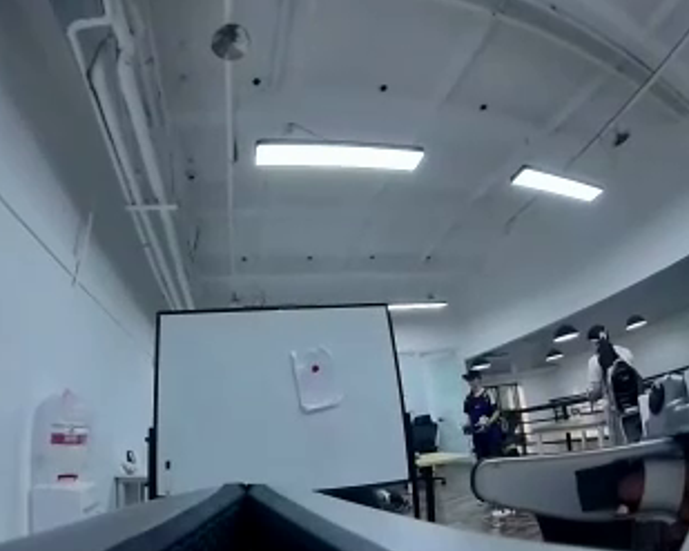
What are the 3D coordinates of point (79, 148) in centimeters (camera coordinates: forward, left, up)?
(175.7, 168.0, 93.9)

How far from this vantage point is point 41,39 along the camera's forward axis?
118.4cm

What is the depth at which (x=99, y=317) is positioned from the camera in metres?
2.004

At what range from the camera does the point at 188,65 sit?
209.1cm

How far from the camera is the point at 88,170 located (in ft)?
6.269

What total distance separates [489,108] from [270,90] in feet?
6.348

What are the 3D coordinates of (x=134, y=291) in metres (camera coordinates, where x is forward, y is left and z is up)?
(2.924, 2.065, -0.108)

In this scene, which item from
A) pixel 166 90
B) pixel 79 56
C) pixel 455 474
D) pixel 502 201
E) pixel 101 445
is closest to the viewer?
pixel 79 56

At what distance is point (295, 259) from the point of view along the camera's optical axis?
4.892 m

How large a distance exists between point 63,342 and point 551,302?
5654 millimetres

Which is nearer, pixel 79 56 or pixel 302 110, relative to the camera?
pixel 79 56

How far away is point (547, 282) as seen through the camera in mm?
4925

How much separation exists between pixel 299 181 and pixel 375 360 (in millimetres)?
2428

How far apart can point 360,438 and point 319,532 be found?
1503 millimetres

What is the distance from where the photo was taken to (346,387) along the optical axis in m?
1.502

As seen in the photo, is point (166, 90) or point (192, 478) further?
point (166, 90)

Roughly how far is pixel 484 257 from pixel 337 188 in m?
3.090

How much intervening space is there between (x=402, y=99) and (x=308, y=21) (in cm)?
104.1

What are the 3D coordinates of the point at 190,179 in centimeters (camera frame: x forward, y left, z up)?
(312.7, 148.3, 101.4)

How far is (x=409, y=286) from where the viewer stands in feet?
18.142

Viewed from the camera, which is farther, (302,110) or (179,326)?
(302,110)

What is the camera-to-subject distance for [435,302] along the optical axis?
17.247 feet

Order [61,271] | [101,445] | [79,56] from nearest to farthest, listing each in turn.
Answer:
[79,56] < [61,271] < [101,445]
